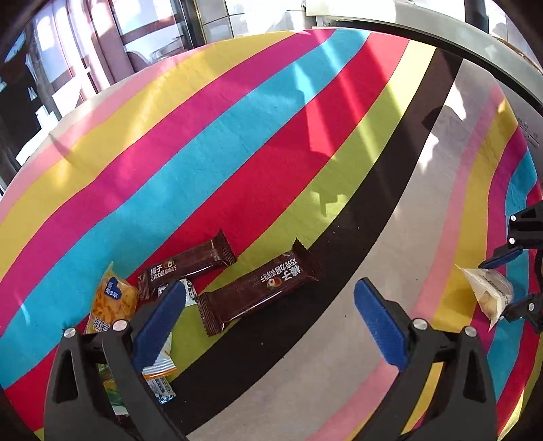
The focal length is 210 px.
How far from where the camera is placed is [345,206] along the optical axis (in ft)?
0.640

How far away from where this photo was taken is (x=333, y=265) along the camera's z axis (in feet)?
0.544

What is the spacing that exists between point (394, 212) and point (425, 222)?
3.7 cm

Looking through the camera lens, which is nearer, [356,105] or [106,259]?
[106,259]

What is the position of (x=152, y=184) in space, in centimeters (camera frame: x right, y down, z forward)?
(-12.2, -4.0, 19.0)

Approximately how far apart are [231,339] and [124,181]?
18.1 centimetres

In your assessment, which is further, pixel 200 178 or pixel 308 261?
pixel 200 178

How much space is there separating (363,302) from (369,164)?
16.5cm

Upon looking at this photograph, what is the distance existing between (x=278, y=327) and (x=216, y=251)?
8.3 centimetres

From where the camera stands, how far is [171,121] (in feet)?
0.622

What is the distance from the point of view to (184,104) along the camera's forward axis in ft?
0.633

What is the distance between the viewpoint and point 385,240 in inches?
6.68

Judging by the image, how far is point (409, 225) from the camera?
0.566ft

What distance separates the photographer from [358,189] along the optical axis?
200mm

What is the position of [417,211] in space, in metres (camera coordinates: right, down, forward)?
(0.153, -0.011, 0.178)

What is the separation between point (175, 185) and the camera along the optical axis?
200 millimetres

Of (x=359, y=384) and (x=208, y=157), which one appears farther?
(x=208, y=157)

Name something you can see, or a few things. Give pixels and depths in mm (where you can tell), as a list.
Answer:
- yellow packet (112, 299): 129 mm
- striped tablecloth (238, 153): 217 mm
- grey ledge (475, 44)
